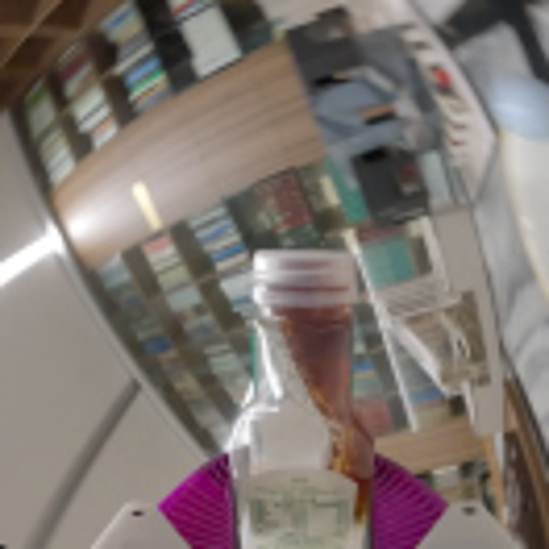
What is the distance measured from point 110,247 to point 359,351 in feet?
6.688

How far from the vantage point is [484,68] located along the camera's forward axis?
0.289 m

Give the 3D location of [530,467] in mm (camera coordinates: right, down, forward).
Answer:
(448, 330, 450)

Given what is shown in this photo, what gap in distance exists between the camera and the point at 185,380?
299.9cm

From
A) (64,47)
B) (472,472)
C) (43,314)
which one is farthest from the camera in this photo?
(472,472)

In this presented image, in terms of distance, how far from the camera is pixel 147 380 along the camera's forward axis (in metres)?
3.011

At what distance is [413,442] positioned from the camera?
2795 mm

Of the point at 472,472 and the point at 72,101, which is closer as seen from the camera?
the point at 72,101

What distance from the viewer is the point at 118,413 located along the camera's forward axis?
2.741m

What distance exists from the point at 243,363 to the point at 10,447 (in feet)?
6.417

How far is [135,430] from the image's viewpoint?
111.10 inches

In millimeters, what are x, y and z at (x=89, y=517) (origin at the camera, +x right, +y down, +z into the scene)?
(-1478, 1797, 2032)

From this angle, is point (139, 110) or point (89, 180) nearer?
point (139, 110)

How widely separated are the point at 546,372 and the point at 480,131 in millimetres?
331

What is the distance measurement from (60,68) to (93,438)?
290.7cm

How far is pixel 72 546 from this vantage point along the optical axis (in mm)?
1778

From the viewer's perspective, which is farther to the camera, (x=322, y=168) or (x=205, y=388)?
(x=205, y=388)

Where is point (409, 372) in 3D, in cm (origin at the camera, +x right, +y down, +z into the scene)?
(100.7, 71.8, 251.6)

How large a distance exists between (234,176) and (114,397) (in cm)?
206.7

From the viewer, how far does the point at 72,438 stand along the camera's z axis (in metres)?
2.254

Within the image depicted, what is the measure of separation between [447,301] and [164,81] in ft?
7.051

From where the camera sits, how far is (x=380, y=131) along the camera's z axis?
0.471m

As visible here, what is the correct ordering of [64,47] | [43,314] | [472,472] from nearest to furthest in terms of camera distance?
[64,47] < [43,314] < [472,472]
